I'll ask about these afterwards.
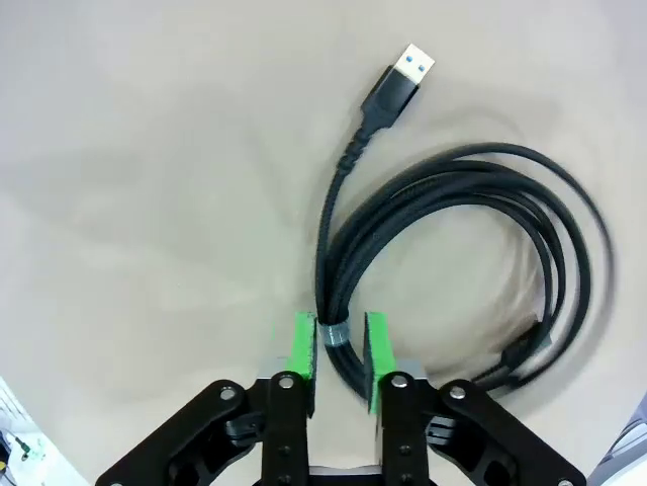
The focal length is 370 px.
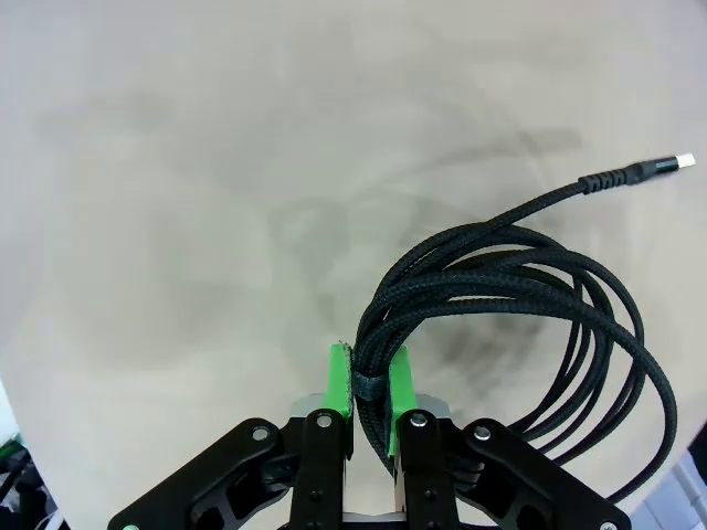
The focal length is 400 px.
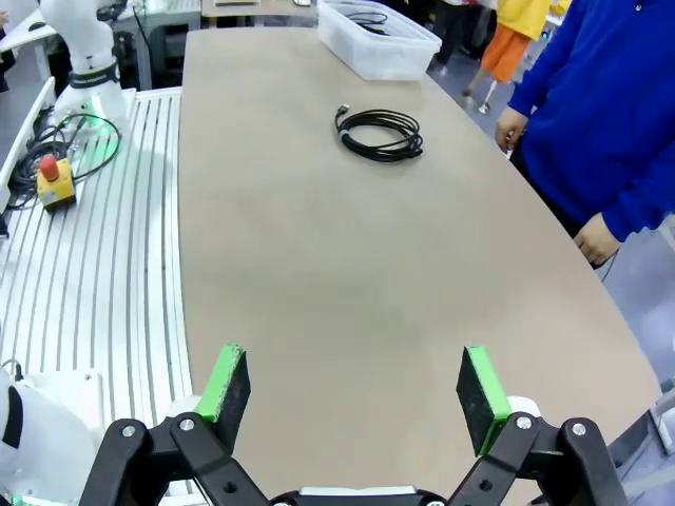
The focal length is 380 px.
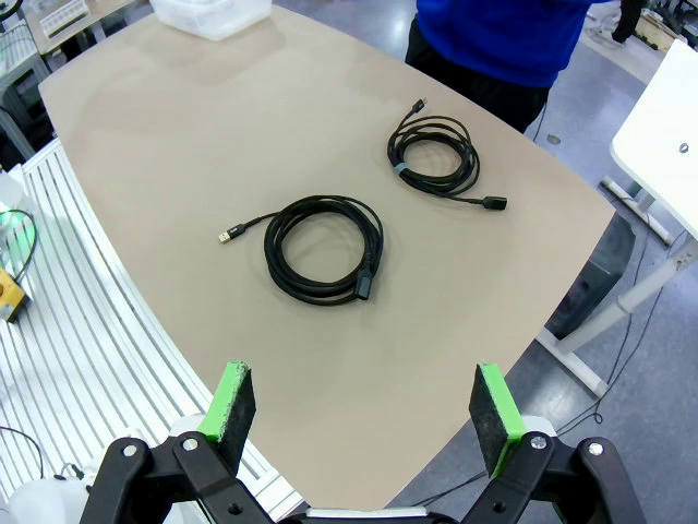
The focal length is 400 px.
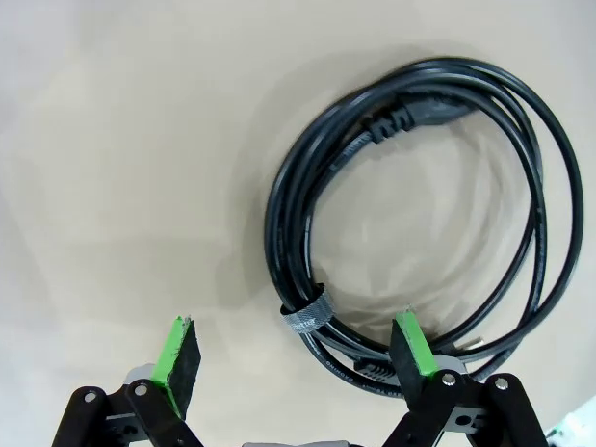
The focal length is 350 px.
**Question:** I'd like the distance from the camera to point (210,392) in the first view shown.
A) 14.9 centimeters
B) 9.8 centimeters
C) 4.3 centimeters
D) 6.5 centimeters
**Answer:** B

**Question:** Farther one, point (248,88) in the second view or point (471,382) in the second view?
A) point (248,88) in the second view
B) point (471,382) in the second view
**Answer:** B

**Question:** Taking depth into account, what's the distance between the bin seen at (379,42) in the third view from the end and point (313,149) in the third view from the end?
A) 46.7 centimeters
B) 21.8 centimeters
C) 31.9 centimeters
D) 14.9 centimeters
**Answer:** C

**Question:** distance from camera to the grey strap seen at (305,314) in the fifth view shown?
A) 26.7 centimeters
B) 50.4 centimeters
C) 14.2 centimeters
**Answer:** C

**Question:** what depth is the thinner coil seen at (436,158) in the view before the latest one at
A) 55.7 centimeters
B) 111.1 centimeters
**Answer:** A

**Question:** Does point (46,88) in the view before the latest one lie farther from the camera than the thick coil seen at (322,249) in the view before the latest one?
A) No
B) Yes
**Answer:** B

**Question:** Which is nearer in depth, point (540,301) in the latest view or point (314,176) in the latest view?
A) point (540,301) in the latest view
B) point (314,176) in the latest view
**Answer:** B

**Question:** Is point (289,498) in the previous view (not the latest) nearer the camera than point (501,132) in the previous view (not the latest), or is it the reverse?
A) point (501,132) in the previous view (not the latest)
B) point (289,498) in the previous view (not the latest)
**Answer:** B

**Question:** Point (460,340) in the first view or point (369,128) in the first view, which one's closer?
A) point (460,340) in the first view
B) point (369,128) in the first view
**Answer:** B

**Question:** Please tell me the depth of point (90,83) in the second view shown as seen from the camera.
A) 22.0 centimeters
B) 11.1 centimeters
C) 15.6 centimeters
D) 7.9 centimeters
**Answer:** C

